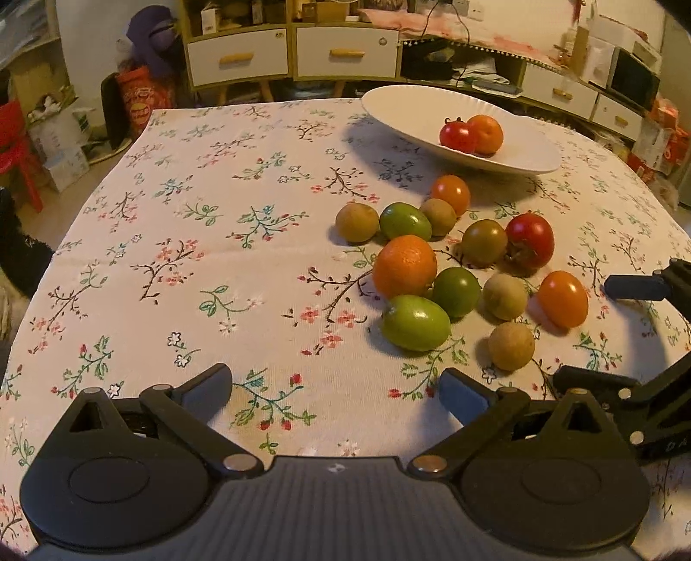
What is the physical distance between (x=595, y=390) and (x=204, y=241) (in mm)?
254

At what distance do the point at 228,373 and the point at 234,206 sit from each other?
14.2cm

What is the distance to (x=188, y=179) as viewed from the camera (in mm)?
256

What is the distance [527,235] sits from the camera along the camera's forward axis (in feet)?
0.578

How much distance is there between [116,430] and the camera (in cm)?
6.1

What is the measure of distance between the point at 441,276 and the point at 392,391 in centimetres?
6.5

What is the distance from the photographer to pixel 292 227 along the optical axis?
0.214m

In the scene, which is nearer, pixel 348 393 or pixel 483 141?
pixel 348 393

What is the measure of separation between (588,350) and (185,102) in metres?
1.444

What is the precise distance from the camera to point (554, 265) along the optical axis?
196 mm

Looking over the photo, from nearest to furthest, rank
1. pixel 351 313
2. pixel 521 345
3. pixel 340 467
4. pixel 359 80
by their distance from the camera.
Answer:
pixel 340 467
pixel 521 345
pixel 351 313
pixel 359 80

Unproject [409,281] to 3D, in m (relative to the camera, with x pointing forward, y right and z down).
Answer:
(0.158, 0.037, -0.007)

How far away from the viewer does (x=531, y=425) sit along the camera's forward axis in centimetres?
8.1

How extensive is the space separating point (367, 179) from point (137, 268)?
0.622 ft

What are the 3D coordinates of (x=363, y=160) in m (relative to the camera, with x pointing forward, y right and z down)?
(0.271, 0.025, -0.122)

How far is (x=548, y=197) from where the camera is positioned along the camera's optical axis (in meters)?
0.253

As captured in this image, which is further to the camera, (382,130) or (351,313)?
(382,130)

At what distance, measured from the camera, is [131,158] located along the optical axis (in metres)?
0.295

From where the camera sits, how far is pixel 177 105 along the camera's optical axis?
3.465 ft

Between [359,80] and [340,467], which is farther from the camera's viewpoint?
[359,80]

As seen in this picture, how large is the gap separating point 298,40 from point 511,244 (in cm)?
109.4

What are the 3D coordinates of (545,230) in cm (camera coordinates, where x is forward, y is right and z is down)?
(17.6, 13.7, -4.3)

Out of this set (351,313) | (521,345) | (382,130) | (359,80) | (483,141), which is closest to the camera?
(521,345)
